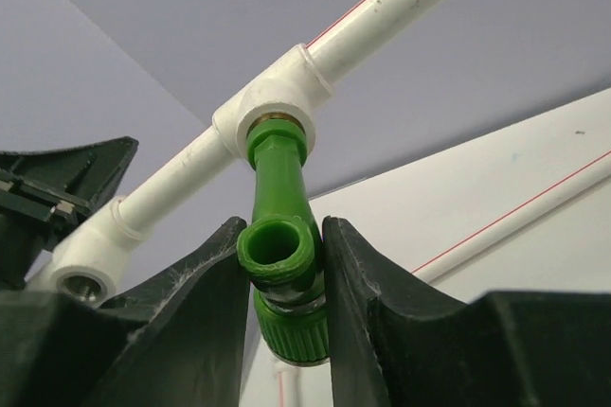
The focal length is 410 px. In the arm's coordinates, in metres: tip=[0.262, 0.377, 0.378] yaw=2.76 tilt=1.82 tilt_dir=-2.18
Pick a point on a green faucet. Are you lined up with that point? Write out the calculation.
Green faucet: at (278, 201)
Where the gripper would land if it went straight down: (288, 227)
Error right in the picture ≈ 0.009 m, ignoring height (the point only appears left of the landing spot because of the viewpoint)
Error up in the picture ≈ -0.008 m, ignoring height (the point only appears above the landing spot because of the viewpoint)
Picture right, in the arm's axes = (cos(yaw), sin(yaw)) = (cos(2.76), sin(2.76)) = (-0.928, 0.372)
Picture up, in the arm's axes = (-sin(yaw), cos(yaw)) = (-0.372, -0.928)
Move = error right × picture right + error up × picture up = 0.009 × (-0.928, 0.372) + (-0.008) × (-0.372, -0.928) = (-0.005, 0.011) m
Target = tip + move = (0.262, 0.377) + (-0.005, 0.011) = (0.257, 0.388) m
Distance to move = √((-0.005)² + 0.011²) = 0.012 m
Lined up (within 0.02 m)? 0.012 < 0.02, so yes
